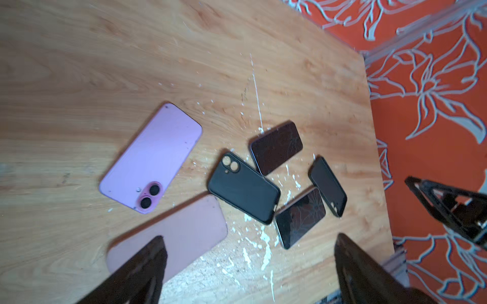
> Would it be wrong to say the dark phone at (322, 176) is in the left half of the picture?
Yes.
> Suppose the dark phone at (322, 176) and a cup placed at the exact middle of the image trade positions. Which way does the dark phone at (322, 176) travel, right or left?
Left.
